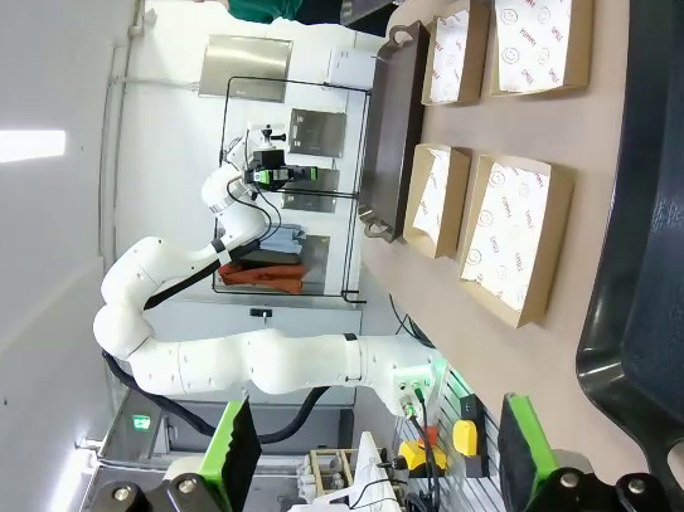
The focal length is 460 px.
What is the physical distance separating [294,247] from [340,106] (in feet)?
4.601

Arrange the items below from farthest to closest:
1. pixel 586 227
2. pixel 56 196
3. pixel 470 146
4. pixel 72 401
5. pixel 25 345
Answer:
pixel 72 401 → pixel 56 196 → pixel 25 345 → pixel 470 146 → pixel 586 227

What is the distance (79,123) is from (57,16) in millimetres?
977

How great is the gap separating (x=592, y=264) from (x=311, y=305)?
161.73 inches

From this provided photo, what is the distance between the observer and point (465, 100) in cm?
53.4

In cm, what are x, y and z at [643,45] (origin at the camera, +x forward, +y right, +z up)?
(23.6, 19.9, 14.6)

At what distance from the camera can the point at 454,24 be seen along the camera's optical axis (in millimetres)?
549

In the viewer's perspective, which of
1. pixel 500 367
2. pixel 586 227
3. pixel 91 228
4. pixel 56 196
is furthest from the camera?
pixel 91 228

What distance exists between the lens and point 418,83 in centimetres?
69.7

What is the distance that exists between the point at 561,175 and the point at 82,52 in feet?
12.062

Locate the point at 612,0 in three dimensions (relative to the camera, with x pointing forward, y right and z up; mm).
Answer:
(286, 218, 215)

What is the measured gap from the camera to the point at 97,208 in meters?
3.734

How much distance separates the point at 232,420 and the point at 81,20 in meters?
3.694

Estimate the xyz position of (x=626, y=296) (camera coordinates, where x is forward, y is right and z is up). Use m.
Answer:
(0.271, 0.196, -0.026)

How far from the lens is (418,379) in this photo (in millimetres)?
921

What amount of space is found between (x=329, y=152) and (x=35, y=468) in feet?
11.901

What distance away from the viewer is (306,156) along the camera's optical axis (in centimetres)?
419.9

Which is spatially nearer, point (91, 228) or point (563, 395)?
point (563, 395)

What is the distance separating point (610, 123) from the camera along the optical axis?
30.3 cm

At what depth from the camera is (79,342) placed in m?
3.435

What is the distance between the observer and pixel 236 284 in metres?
4.250

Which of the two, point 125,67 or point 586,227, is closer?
point 586,227

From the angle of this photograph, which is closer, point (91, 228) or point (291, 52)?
point (91, 228)
